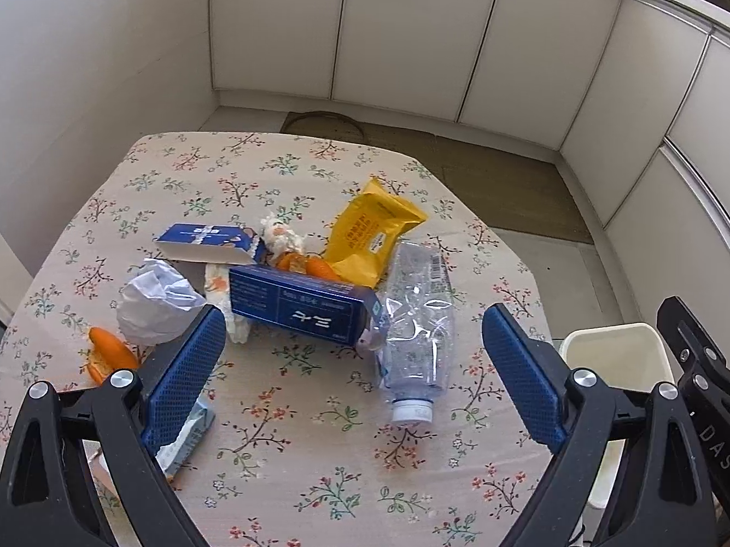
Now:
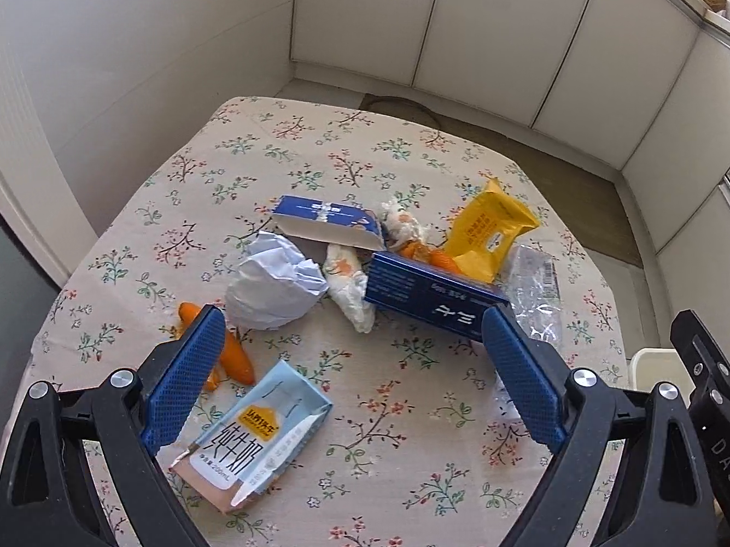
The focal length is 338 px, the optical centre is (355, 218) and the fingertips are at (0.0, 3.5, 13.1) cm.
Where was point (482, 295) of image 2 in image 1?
[332, 298]
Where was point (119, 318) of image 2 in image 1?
[49, 347]
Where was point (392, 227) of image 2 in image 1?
[268, 241]
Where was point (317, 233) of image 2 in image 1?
[194, 255]
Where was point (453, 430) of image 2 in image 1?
[339, 434]
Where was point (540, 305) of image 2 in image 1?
[427, 301]
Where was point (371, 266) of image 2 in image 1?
[229, 280]
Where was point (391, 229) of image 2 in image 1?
[267, 243]
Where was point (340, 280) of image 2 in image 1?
[216, 295]
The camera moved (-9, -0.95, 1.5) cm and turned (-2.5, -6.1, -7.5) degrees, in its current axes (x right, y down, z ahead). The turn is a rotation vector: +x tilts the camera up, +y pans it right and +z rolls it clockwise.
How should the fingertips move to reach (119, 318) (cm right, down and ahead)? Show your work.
In image 1: (49, 347)
Lens distortion: too large to triangulate
Depth ≈ 23.7 cm
Right of the camera ≈ -21.1 cm
Down from the camera ≈ 8.9 cm
Offset = (right, down, depth) − fingertips = (-21.1, 8.9, 23.7) − (0.0, 3.5, 13.1) = (-21.1, 5.4, 10.6) cm
Would closing now pinch that exact spot? no
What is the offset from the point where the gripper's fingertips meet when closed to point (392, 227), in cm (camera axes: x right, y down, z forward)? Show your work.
In image 1: (268, 241)
Lens distortion: small
Without the rotation = (268, 241) rotated by (2.5, 6.1, 7.5) degrees = (304, 217)
Disparity in x = 304 − 392 = -88 px
Pixels from centre = 304 − 355 = -51 px
Depth = (focal length × move right − pixels from centre × move ahead) ÷ disparity = (338 × (-9) − (-51) × 1.5) ÷ (-88) = (-3042 − (-76.5)) ÷ (-88) = -2965.5 ÷ (-88) = 33.7 cm
Right of the camera = (x − centre x) × depth ÷ focal length = (392 − 355) × 33.7 ÷ 338 = 3.7 cm
Down from the camera = (y − centre y) × depth ÷ focal length = (227 − 218) × 33.7 ÷ 338 = 0.9 cm
Offset = (right, down, depth) − fingertips = (3.7, 0.9, 33.7) − (0.0, 3.5, 13.1) = (3.7, -2.6, 20.6) cm
Would closing now pinch that exact spot? no
